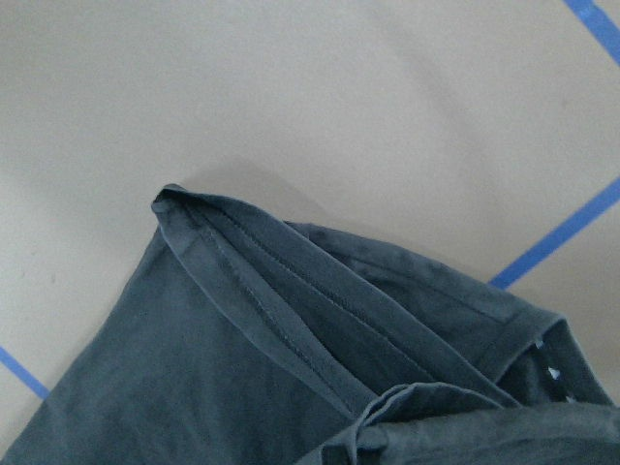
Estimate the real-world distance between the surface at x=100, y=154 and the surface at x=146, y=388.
148 mm

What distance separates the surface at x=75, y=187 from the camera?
262 mm

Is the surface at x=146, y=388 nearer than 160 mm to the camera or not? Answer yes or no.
No

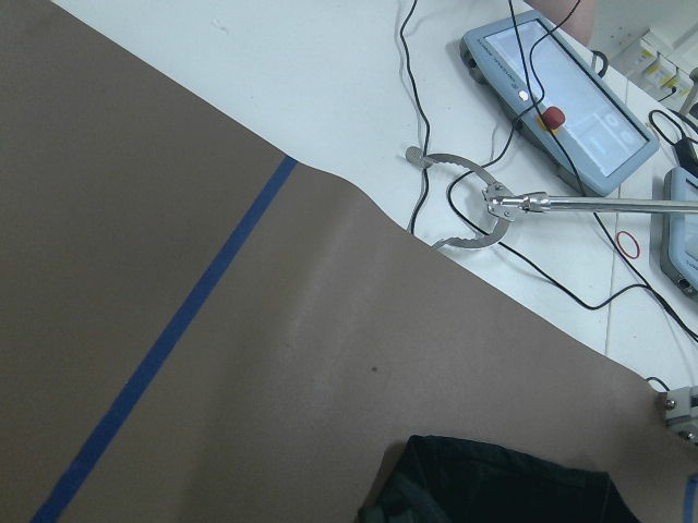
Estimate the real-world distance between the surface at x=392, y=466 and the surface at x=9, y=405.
209 mm

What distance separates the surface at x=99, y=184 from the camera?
313 mm

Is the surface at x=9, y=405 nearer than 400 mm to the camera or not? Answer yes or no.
Yes

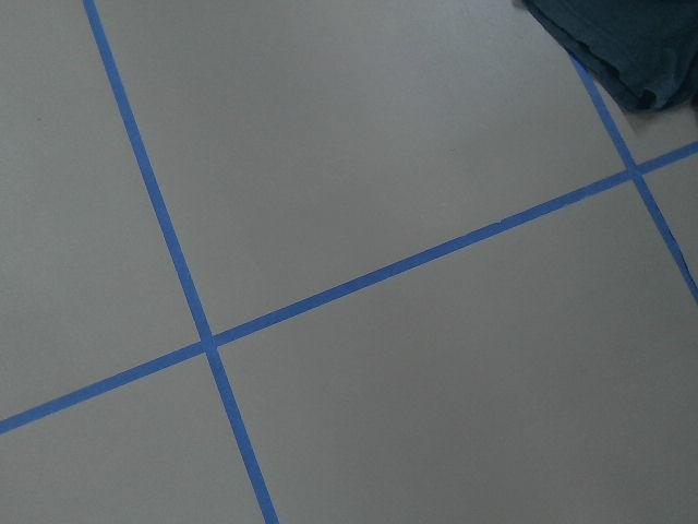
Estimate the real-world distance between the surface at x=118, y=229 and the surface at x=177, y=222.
51 mm

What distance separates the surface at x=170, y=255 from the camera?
434 mm

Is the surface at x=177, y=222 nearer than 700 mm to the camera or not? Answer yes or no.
Yes

